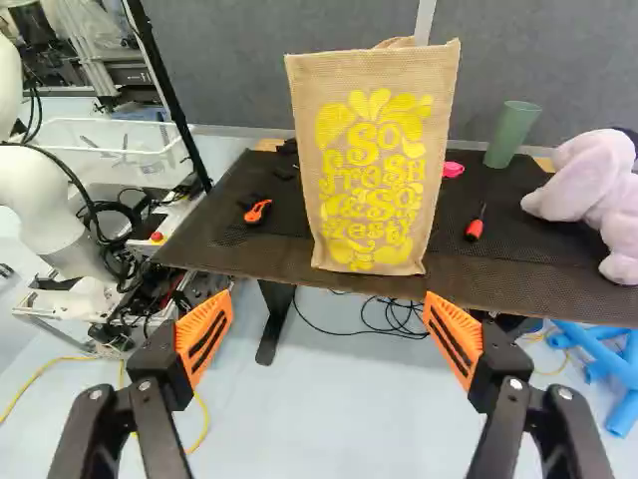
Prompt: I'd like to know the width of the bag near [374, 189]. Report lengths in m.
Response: I'd put it at 0.213 metres.

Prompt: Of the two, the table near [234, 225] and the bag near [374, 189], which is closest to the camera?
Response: the bag

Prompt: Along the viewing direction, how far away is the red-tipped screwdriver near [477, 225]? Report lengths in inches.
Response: 20.4 inches or so.

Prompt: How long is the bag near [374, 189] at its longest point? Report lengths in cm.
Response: Around 34.5 centimetres long.

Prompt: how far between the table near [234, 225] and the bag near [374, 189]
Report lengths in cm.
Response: About 36.6 centimetres.

